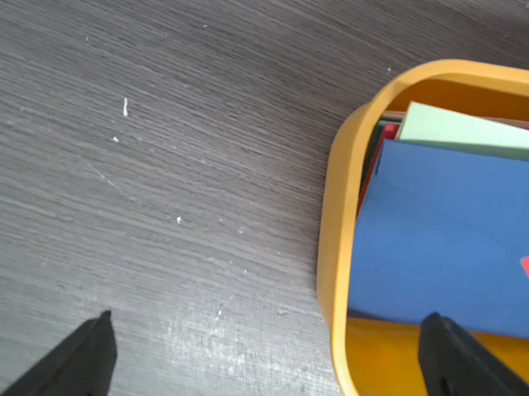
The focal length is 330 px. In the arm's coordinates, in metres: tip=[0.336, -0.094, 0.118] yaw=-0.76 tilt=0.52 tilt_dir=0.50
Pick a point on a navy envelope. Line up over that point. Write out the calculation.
Navy envelope: pixel (472, 256)
Spot straight below the gripper: (228, 246)
Offset right in the picture: about 0.116 m
Offset up in the picture: about 0.003 m
Picture right, in the arm's axes = (cos(yaw), sin(yaw)) = (cos(-0.76), sin(-0.76)) = (0.725, -0.689)
Picture up, in the arm's axes = (-sin(yaw), cos(yaw)) = (0.689, 0.725)
Move = offset right * picture right + offset up * picture up = 0.116 * (0.725, -0.689) + 0.003 * (0.689, 0.725) = (0.086, -0.078) m
New position = tip + move = (0.336, -0.094) + (0.086, -0.078) = (0.422, -0.172) m
Distance to move = sqrt(0.086^2 + (-0.078)^2) = 0.116 m
Lined up already (within 0.02 m)? 0.116 >= 0.02, so no
